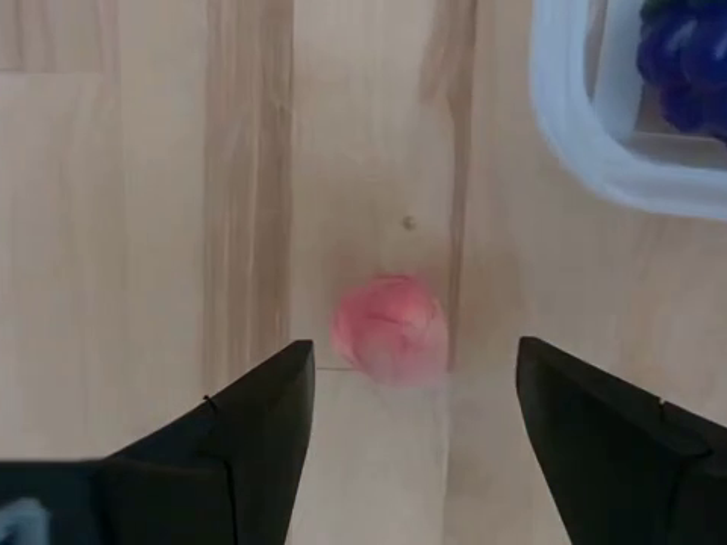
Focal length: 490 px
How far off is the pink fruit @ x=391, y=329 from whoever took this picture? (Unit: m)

0.113

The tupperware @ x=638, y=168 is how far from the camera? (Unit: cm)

8.0

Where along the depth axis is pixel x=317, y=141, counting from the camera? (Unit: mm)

132

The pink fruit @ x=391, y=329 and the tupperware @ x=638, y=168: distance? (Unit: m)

0.059

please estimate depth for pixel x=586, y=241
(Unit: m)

0.133

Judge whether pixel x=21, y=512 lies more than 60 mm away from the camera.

no

